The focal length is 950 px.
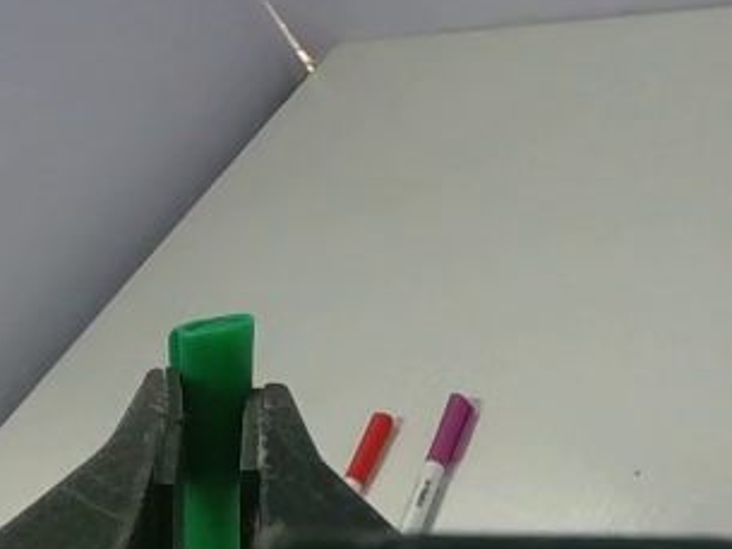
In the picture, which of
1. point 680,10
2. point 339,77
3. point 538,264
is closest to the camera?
point 538,264

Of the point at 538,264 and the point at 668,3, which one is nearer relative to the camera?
the point at 538,264

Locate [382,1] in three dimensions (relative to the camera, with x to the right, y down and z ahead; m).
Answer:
(0.013, -0.236, 0.823)

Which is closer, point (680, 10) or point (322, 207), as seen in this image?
point (680, 10)

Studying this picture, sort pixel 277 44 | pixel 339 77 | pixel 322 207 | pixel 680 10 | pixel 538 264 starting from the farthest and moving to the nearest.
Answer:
pixel 277 44, pixel 339 77, pixel 322 207, pixel 680 10, pixel 538 264

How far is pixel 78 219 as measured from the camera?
0.808 m

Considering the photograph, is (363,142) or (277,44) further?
(277,44)

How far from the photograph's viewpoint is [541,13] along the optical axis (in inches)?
28.91

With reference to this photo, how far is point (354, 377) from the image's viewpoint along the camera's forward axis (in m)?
0.559

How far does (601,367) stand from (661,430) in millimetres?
51

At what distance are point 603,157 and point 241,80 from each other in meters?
0.428

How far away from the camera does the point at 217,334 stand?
0.135 metres

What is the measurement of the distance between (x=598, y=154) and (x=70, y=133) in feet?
1.460

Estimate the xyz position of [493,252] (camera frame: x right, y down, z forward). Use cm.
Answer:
(7.5, -1.3, 57.8)

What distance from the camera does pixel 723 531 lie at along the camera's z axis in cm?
38.6

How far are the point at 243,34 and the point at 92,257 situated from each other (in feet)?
0.859

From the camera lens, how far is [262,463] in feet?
0.337

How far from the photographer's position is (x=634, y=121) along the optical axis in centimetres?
60.1

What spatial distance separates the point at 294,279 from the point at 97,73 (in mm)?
290

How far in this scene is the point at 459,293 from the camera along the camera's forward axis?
0.567m

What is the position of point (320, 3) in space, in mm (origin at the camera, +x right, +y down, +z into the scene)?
(-44, -250, 874)

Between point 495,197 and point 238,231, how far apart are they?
0.764 feet

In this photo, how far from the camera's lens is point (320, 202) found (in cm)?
72.2
